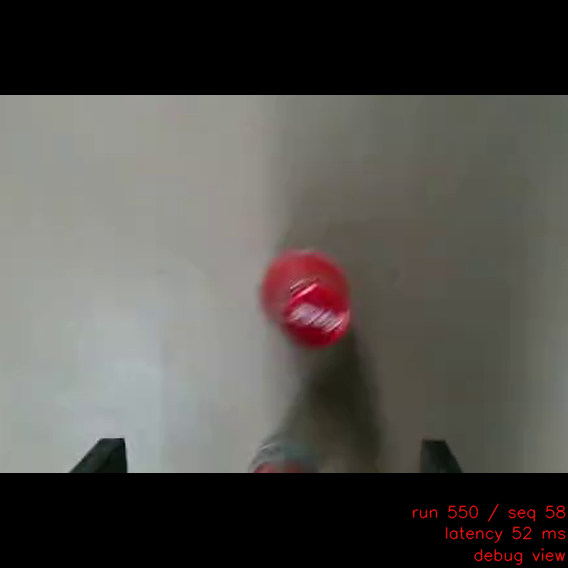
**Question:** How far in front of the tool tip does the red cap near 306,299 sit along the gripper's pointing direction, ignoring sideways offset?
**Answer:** about 62 millimetres

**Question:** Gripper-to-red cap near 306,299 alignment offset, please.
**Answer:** 9 millimetres to the right, then 37 millimetres up

